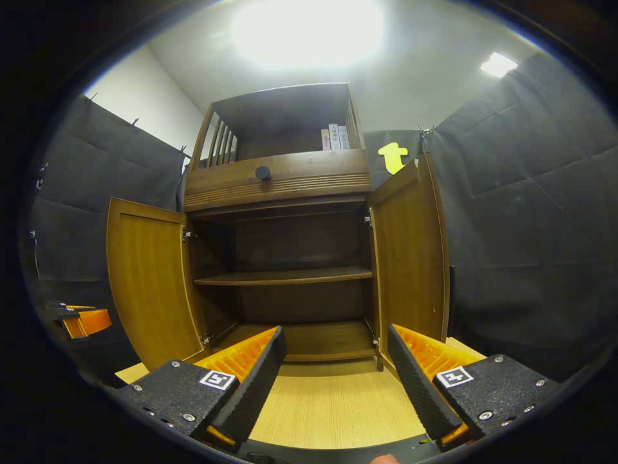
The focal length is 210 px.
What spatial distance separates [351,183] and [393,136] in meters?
1.05

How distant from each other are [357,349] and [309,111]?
1.04 metres

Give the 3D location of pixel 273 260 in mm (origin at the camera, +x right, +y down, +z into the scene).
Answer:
(-150, 131, 845)

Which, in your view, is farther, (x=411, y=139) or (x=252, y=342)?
(x=411, y=139)

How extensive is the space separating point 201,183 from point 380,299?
2.077 ft

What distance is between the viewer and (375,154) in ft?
4.05

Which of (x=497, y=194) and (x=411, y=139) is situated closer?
(x=497, y=194)

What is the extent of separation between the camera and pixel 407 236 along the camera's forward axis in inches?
13.11

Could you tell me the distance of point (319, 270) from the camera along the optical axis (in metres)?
0.62

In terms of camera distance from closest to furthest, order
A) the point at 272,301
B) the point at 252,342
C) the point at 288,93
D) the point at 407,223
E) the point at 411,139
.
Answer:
the point at 252,342 → the point at 407,223 → the point at 288,93 → the point at 272,301 → the point at 411,139

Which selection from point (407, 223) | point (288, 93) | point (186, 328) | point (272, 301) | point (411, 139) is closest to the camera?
point (407, 223)

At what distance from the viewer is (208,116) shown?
0.65 metres

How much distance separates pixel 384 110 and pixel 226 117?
3.899ft

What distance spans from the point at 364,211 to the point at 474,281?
0.63 m

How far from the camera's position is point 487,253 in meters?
0.60

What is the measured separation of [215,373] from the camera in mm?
70

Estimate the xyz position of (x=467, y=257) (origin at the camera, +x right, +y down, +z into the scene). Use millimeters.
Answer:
(701, 127, 717)

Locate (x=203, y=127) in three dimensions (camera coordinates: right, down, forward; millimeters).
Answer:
(-425, -451, 629)

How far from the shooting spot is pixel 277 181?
53.6 centimetres

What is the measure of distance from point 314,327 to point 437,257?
666 millimetres

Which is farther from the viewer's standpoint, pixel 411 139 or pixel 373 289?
pixel 411 139

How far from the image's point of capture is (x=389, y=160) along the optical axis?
119.5 cm

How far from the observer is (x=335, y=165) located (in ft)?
1.74
